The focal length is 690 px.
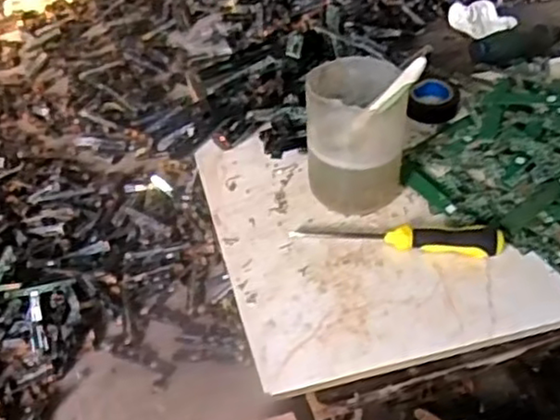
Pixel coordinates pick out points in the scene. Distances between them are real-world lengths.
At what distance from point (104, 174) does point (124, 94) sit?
20.6 cm

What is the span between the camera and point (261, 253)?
523 mm

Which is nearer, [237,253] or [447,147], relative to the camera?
[237,253]

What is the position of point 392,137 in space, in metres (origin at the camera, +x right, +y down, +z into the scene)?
(0.084, -0.054, 0.516)

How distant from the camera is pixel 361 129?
1.648ft

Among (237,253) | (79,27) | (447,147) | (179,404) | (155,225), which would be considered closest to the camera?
(237,253)

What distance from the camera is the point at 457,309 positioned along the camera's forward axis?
48.8cm

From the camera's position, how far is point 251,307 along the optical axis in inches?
19.23

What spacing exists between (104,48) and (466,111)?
0.998 metres

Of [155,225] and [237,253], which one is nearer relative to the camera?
[237,253]

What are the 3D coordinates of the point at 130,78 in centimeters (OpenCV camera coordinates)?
(-29.4, -26.0, 136.7)

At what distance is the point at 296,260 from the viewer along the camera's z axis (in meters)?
0.521

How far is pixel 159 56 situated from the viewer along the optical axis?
1.430 metres

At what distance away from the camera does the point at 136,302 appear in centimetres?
101.4

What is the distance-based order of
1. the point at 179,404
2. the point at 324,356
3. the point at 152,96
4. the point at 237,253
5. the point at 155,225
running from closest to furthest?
the point at 324,356, the point at 237,253, the point at 179,404, the point at 155,225, the point at 152,96

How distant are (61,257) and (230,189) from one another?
0.557 m

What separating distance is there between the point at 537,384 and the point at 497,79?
17.75 inches

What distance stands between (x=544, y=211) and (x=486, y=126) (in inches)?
4.24

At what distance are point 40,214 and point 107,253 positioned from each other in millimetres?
151

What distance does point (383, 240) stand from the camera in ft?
1.727

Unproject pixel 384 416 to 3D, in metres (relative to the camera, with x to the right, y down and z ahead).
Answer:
(0.137, 0.271, 0.912)

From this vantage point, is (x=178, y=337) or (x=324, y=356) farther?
(x=178, y=337)

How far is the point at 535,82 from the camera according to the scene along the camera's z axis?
0.650m
